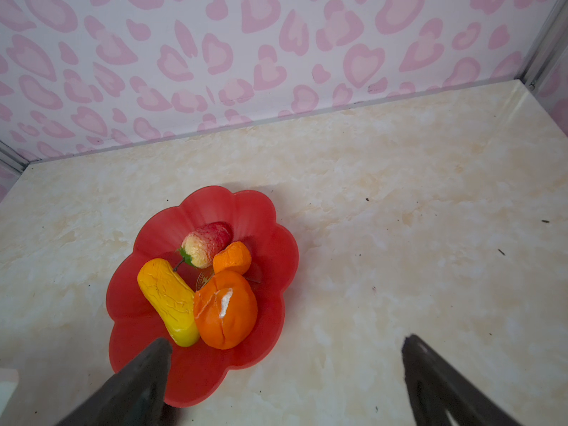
Treating the image as a 2D array with row 0 at the bottom, is the small orange seen at (225, 304) in a lower-numbered row than the strawberry seen at (209, 238)?
A. yes
B. no
Answer:
A
If the gripper was sweeping leftward in the camera view to line up with the strawberry seen at (209, 238) and stopped now, which describes its error, stopped short or overshot?
A. stopped short
B. overshot
Answer:
A
Seen from the camera, to align the gripper with the small orange seen at (225, 304), should I move the gripper left or right?
A. right
B. left
Answer:
B
